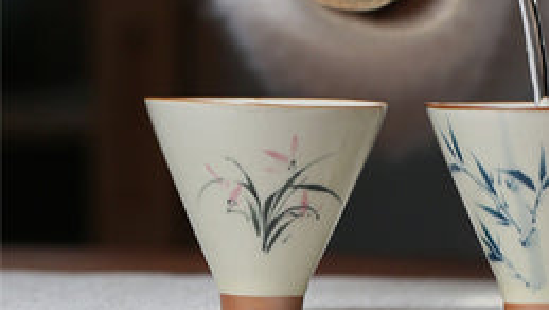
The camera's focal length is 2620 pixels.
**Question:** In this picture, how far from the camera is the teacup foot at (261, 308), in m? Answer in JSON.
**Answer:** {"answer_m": 0.707}

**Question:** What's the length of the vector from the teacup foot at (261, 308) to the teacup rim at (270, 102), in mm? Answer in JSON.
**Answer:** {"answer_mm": 55}

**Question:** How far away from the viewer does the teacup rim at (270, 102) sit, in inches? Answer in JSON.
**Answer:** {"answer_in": 28.1}

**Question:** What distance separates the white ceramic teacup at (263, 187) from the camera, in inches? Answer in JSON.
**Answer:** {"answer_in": 27.9}

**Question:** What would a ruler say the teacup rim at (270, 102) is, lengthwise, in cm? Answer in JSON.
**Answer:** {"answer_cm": 6.7}

